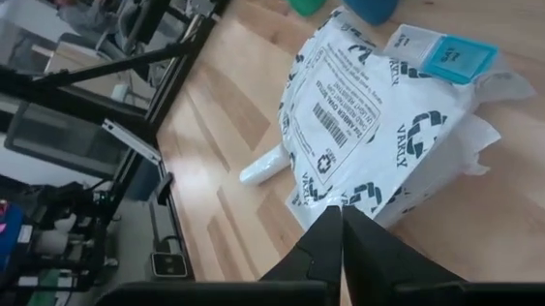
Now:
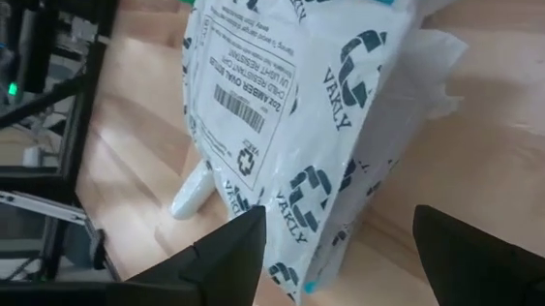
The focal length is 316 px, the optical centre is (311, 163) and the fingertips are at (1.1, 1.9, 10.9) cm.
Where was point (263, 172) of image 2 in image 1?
[335, 175]
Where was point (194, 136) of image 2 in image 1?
[284, 129]
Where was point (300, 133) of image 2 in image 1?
[370, 158]
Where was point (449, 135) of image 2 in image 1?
[479, 189]
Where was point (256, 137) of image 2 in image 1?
[337, 149]
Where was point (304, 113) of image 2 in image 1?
[377, 146]
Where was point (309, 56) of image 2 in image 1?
[392, 110]
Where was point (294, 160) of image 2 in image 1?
[361, 174]
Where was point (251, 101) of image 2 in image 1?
[340, 123]
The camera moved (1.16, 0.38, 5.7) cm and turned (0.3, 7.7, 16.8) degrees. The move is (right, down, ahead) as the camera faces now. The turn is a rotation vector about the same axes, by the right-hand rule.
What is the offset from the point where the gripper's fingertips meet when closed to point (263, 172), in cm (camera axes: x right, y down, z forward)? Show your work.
Match in image 1: (335, 175)
Lens distortion: small
Corrected for the turn = (335, 175) rotated by (-0.3, -7.7, -16.8) degrees = (296, 175)
Disparity in x = 296 - 263 = 33 px
Pixels from centre = 296 - 311 = -15 px
Depth = (focal length × move right - pixels from centre × move ahead) / disparity = (316 × 1.16 - (-15) × 5.7) / 33 = (366.56 - (-85.5)) / 33 = 452.06 / 33 = 13.7 cm
Right of the camera = (x - centre x) × depth / focal length = (263 - 311) × 13.7 / 316 = -2.1 cm
Down from the camera = (y - centre y) × depth / focal length = (172 - 163) × 13.7 / 316 = 0.4 cm
From the fingertips = (right, down, depth) - fingertips = (-2.1, 0.4, 13.7) - (1.1, 1.9, 10.9) = (-3.2, -1.5, 2.8) cm
Between the fingers? no
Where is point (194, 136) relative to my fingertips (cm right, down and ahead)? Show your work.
Match in image 1: (284, 129)
Lens distortion: small
Corrected for the turn = (284, 129) rotated by (-0.3, -7.7, -16.8) degrees = (232, 146)
Disparity in x = 232 - 194 = 38 px
Pixels from centre = 232 - 311 = -79 px
Depth = (focal length × move right - pixels from centre × move ahead) / disparity = (316 × 1.16 - (-79) × 5.7) / 38 = (366.56 - (-450.3)) / 38 = 816.86 / 38 = 21.5 cm
Right of the camera = (x - centre x) × depth / focal length = (194 - 311) × 21.5 / 316 = -8.0 cm
Down from the camera = (y - centre y) × depth / focal length = (136 - 163) × 21.5 / 316 = -1.8 cm
From the fingertips = (right, down, depth) - fingertips = (-8.0, -1.8, 21.5) - (1.1, 1.9, 10.9) = (-9.1, -3.7, 10.6) cm
Between the fingers? no
